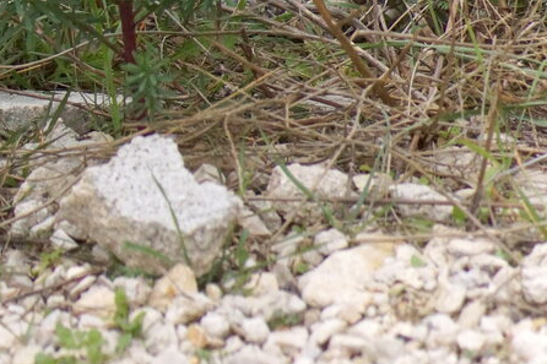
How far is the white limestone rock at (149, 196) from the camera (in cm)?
279.5
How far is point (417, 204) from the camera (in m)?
2.821
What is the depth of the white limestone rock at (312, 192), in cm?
283.9
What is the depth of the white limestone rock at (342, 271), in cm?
276.4
